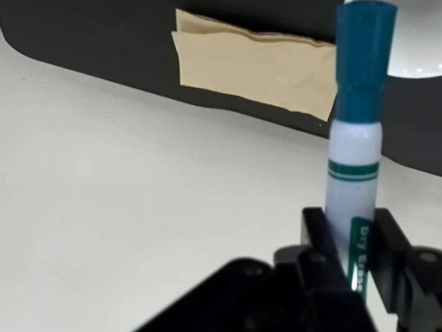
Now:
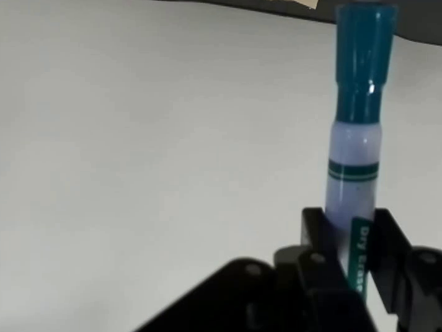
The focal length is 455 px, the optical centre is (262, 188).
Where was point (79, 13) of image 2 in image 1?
[132, 109]
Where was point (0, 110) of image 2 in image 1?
[46, 177]
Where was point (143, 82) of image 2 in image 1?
[173, 170]
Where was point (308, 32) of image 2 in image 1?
[318, 146]
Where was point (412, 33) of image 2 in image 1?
[402, 158]
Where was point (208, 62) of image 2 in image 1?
[231, 161]
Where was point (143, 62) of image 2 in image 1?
[176, 154]
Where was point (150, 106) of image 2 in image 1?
[176, 191]
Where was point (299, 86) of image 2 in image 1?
[305, 191]
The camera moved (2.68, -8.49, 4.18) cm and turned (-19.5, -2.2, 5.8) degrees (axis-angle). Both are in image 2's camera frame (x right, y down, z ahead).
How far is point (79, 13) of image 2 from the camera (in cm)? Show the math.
Match in image 1: (132, 109)
Lens distortion: small
Without the rotation = (132, 109) rotated by (19.5, 2.2, -5.8) degrees = (120, -50)
Shift in y = -50 - 13 = -63 px
Pixels from centre = -50 - 188 = -238 px
Depth = (focal length * move down - pixels from centre * move ahead) / shift = (455 * (-8.49) - (-238) * 4.18) / (-63) = (-3862.95 - (-994.84)) / (-63) = -2868.11 / (-63) = 45.5 cm
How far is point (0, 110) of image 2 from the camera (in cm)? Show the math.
Match in image 1: (46, 177)
Lens distortion: small
Without the rotation = (46, 177) rotated by (19.5, 2.2, -5.8) degrees = (47, 39)
Shift in y = 39 - 110 = -71 px
Pixels from centre = 39 - 188 = -149 px
Depth = (focal length * move down - pixels from centre * move ahead) / shift = (455 * (-8.49) - (-149) * 4.18) / (-71) = (-3862.95 - (-622.82)) / (-71) = -3240.13 / (-71) = 45.6 cm
